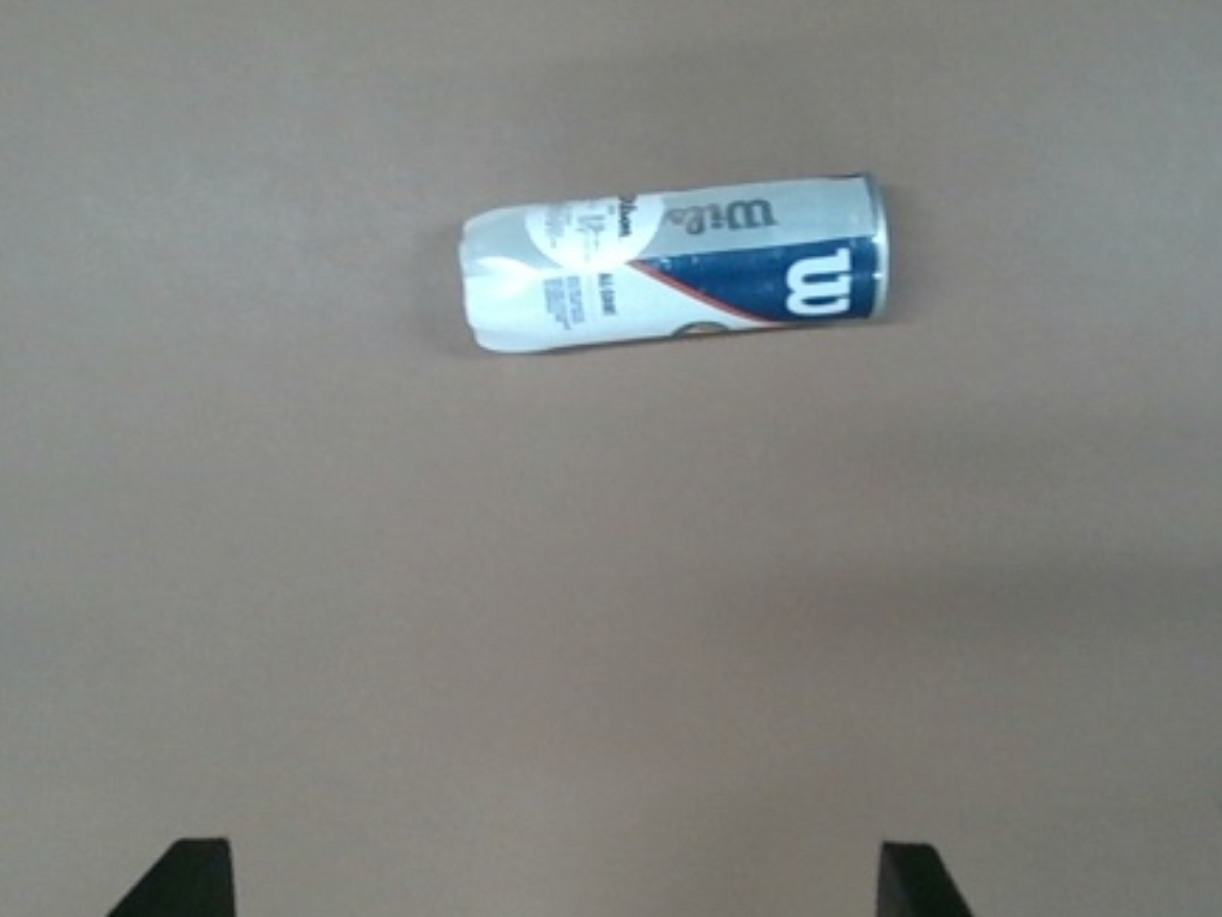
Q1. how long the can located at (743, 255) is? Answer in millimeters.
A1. 209 millimeters.

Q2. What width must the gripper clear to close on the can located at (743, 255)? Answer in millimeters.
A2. 70 millimeters.

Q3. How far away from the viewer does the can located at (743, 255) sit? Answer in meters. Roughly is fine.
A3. 0.54 meters.

